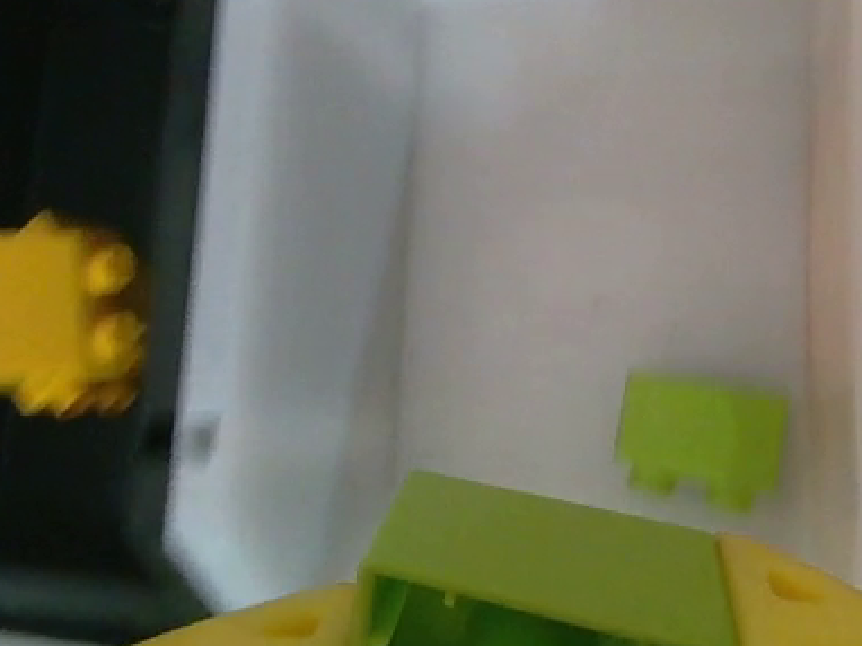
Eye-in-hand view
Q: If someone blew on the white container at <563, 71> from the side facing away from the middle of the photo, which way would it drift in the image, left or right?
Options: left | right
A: left
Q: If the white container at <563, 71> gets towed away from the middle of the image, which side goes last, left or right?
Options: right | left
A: left
